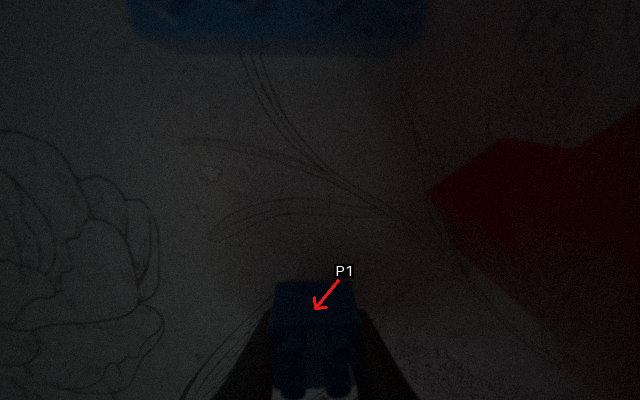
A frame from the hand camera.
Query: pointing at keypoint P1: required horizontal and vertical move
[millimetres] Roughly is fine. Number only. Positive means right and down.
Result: (+0, -16)
